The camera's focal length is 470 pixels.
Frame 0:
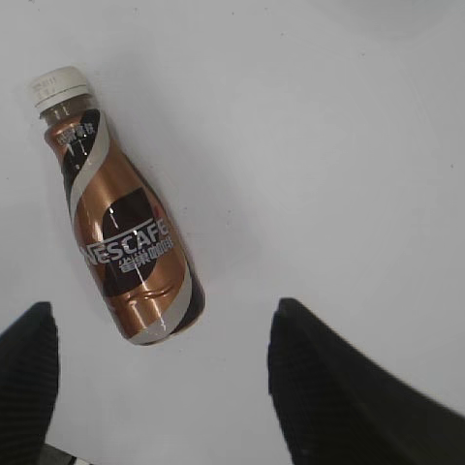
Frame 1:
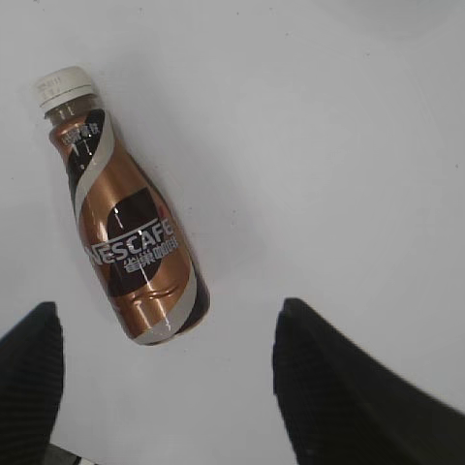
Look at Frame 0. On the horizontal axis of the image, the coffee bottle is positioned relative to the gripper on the left.
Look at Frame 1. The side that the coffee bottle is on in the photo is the left.
